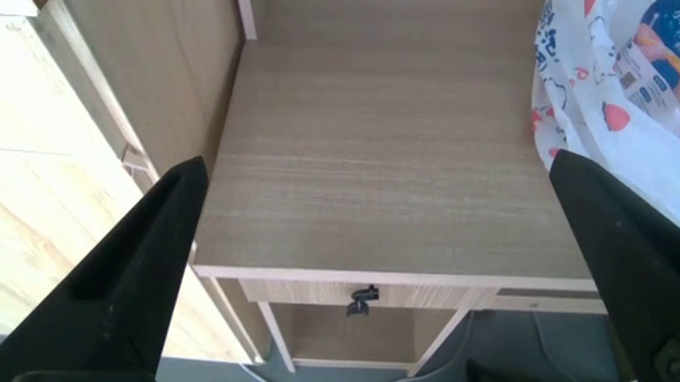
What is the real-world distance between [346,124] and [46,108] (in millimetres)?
291

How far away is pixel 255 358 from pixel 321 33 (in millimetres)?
669

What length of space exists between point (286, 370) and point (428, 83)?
2.430 feet

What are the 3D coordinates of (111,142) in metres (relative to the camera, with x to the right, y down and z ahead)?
(-0.167, -0.035, 0.324)

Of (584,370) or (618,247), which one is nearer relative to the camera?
(618,247)

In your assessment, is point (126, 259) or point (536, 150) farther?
point (536, 150)

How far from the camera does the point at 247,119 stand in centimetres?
50.3

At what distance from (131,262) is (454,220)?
1.257 feet

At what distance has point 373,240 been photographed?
42.5 cm

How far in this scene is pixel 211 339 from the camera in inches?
31.03

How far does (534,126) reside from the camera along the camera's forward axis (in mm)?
484

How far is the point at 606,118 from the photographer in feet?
1.352

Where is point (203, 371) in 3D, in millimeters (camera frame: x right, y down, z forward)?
(-308, 404, 1000)

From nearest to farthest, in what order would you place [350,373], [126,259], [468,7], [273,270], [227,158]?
[126,259]
[273,270]
[227,158]
[468,7]
[350,373]

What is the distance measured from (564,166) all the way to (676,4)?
415 mm

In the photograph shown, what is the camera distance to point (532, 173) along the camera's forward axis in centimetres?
47.4

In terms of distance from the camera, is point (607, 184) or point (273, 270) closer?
point (607, 184)

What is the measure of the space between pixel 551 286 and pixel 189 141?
376 mm

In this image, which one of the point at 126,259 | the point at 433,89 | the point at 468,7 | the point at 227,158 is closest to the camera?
the point at 126,259

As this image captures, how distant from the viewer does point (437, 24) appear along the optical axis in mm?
608

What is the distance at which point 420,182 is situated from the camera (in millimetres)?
463

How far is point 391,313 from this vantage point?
968mm

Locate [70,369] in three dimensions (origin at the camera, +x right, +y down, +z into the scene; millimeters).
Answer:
(-41, 27, 68)
